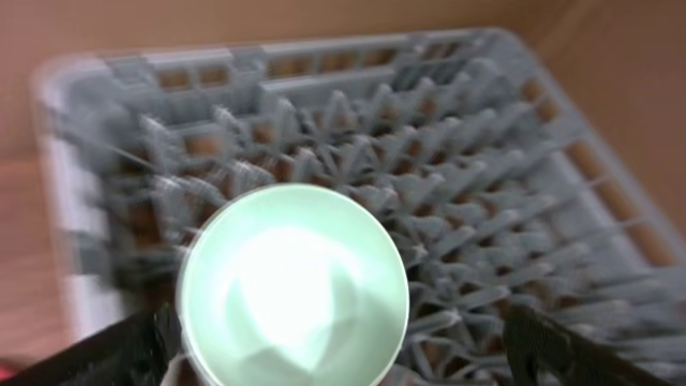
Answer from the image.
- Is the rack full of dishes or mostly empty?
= Mostly empty
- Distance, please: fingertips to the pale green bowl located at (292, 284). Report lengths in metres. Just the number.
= 0.146
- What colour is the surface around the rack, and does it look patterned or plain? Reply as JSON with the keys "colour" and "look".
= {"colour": "brown", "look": "plain"}
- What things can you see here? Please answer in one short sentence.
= A pale green round dish, a grey plastic rack with rows of prongs, and dark gripper fingers at the bottom edge.
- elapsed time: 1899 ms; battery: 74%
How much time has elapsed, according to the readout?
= 1899 ms
